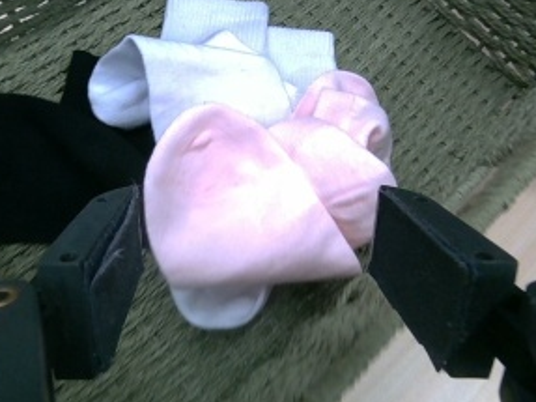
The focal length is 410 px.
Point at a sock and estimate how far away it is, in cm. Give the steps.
Position in the image: (243, 234)
Opposite edges: (188, 111), (269, 287)
Size in pixels = √((269 - 188)² + (287 - 111)²) = 194 px
Actual size ≈ 8.8 cm
Depth = focal length · actual size / size in pixels = 410 · 8.8 / 194 = 18.6 cm
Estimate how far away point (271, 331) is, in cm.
22.1
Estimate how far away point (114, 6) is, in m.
0.28
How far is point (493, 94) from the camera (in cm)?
29.6
